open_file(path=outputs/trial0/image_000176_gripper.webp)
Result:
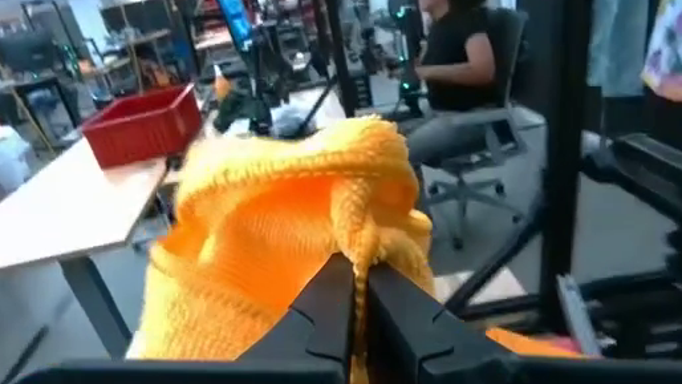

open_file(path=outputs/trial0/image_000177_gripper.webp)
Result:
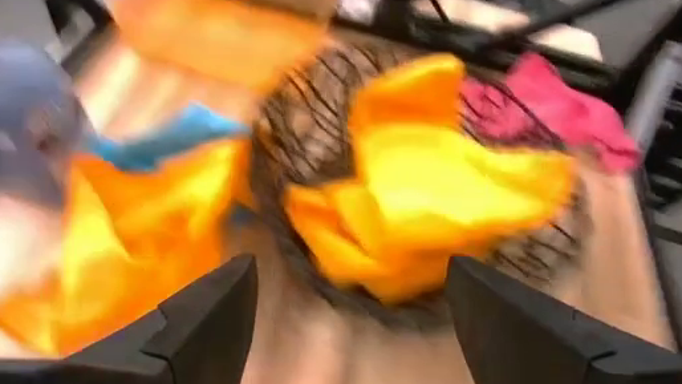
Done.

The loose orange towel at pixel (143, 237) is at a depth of 37.4 cm.
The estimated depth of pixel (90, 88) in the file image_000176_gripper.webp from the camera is 488.3 cm.
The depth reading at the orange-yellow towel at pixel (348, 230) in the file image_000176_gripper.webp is 10.7 cm.
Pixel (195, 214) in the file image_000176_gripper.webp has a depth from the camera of 13.5 cm.
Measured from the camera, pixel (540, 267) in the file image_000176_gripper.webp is 65.6 cm away.
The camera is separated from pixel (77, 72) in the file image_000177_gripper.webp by 51.8 cm.
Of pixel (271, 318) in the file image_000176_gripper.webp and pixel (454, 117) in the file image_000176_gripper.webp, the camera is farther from pixel (454, 117) in the file image_000176_gripper.webp.
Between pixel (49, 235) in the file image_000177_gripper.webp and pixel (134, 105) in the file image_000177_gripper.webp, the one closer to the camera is pixel (49, 235) in the file image_000177_gripper.webp.
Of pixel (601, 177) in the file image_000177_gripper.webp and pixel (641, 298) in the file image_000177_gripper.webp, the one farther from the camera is pixel (601, 177) in the file image_000177_gripper.webp.
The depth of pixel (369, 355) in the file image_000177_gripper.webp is 38.7 cm.
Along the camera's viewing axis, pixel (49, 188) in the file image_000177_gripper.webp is 39.6 cm out.
